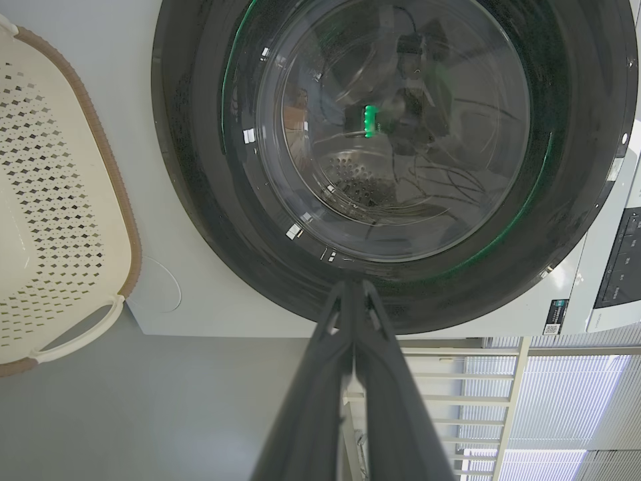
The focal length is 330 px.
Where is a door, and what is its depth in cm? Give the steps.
Position in the image: (577, 220)
Opposite edges: (167, 167), (618, 167)
Size in pixels = 618 - 167 = 451 px
Actual size ~ 44.0 cm
Distance from the camera = focal length * actual size / size in pixels = 330 * 44.0 / 451 = 32.2 cm
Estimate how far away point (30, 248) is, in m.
0.37
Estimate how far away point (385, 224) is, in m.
0.39
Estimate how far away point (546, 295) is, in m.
0.41
